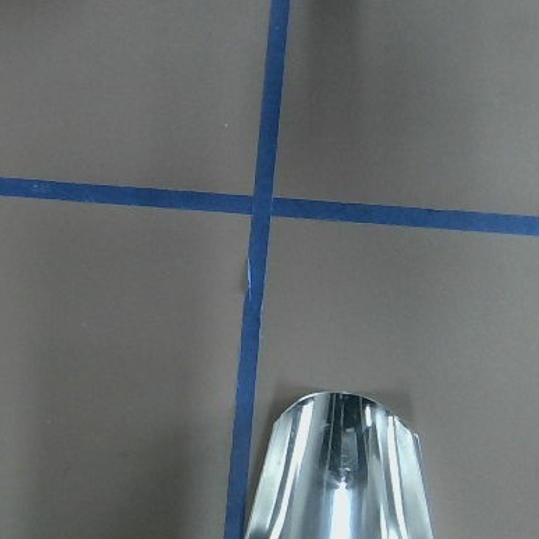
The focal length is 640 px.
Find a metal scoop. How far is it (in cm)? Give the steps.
Pixel: (340, 525)
Opposite edges: (255, 497), (424, 497)
Span in the image = 424 − 255 = 169 px
Actual span ≈ 8.3 cm
Distance from the camera = focal length × actual span ÷ span in the image = 640 × 8.3 ÷ 169 = 31.4 cm
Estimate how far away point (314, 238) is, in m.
0.339
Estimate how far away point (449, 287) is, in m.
0.333
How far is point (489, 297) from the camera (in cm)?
33.2
